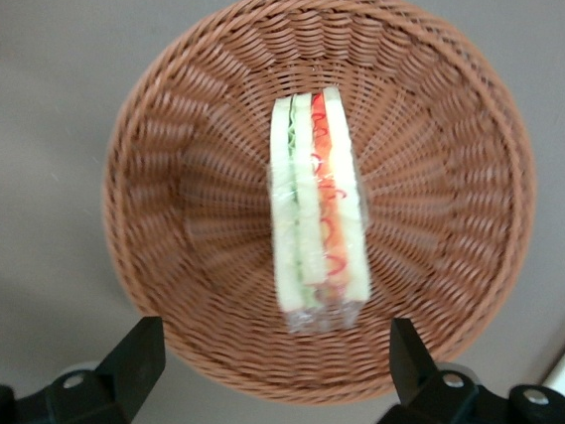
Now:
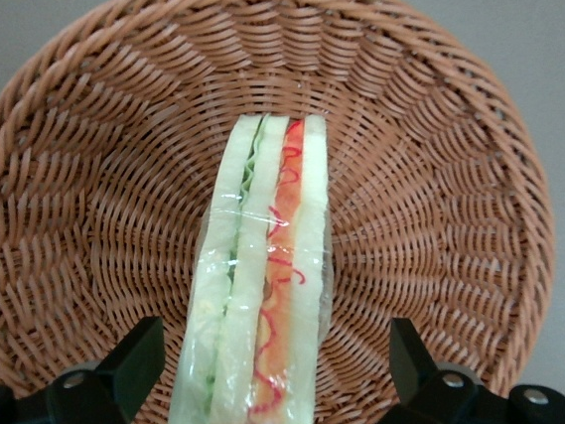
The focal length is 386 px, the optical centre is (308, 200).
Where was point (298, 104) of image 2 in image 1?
[315, 83]
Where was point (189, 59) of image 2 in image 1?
[232, 67]
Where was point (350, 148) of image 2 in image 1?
[360, 107]
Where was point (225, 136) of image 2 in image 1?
[267, 118]
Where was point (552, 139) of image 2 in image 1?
[522, 67]
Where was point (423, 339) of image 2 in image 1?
[449, 247]
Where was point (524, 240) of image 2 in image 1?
[505, 146]
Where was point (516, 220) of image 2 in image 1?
[496, 132]
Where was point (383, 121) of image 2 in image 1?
[382, 82]
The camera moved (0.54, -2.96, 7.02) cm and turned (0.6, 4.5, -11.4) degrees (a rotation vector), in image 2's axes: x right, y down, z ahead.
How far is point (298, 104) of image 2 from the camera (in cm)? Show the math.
Match in image 1: (315, 83)
Lens distortion: small
Without the rotation = (315, 83) rotated by (-0.6, -4.5, 11.4) degrees = (307, 88)
Parallax in y = 88 - 104 = -16 px
Pixels from centre = 88 - 200 = -112 px
Depth = (focal length * move down - pixels from centre * move ahead) / parallax = (386 * (-2.96) - (-112) * 7.02) / (-16) = (-1142.56 - (-786.24)) / (-16) = -356.32 / (-16) = 22.3 cm
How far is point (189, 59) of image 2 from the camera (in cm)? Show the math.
Match in image 1: (232, 67)
Lens distortion: small
Without the rotation = (232, 67) rotated by (-0.6, -4.5, 11.4) degrees = (228, 54)
Parallax in x = 228 - 189 = 39 px
Pixels from centre = 228 - 308 = -80 px
Depth = (focal length * move right - pixels from centre * move ahead) / parallax = (386 * 0.54 - (-80) * 7.02) / 39 = (208.44 - (-561.6)) / 39 = 770.04 / 39 = 19.7 cm
